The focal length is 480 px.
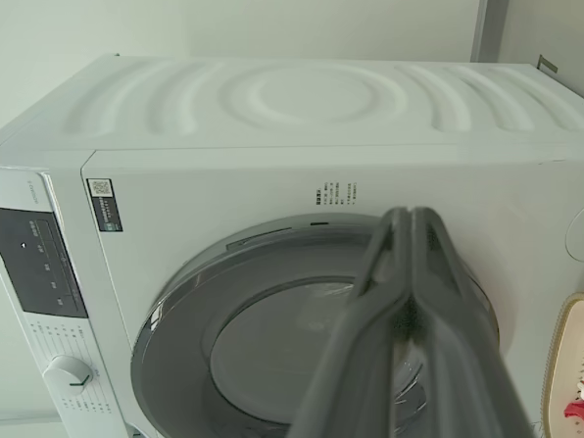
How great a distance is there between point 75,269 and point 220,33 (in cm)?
53.7

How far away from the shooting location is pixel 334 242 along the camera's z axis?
1.380 ft

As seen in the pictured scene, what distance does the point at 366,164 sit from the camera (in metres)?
0.403

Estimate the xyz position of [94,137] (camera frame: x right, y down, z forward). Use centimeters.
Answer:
(-17.7, -7.5, 47.4)

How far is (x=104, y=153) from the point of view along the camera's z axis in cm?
44.8

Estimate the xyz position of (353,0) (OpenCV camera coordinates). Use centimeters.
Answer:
(10.3, -38.7, 82.1)

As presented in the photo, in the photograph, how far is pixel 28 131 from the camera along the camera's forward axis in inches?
19.27

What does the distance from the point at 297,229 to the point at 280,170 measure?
5.3 centimetres

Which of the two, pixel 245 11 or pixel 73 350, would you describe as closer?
pixel 73 350

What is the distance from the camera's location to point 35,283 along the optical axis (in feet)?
1.615

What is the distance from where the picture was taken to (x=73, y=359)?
540 millimetres

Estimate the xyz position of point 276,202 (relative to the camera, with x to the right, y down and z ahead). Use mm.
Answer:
(-13, -15, 430)

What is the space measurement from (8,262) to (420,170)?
374 millimetres

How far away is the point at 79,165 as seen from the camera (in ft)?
1.427

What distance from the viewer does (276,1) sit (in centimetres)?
82.9

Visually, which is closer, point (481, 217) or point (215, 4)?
point (481, 217)

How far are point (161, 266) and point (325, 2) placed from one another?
22.64 inches

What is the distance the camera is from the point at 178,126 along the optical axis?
1.579 feet

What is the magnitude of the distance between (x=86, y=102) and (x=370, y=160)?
12.78 inches

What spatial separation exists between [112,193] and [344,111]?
22.6 cm

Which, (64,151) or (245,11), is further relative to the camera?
(245,11)
